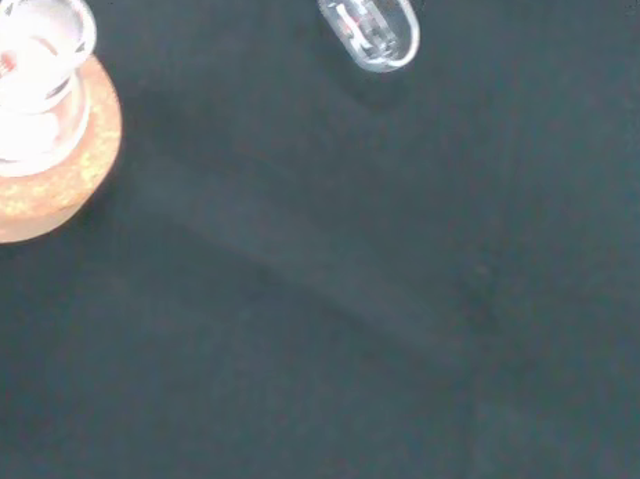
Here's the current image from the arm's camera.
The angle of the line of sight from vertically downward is 37 degrees.
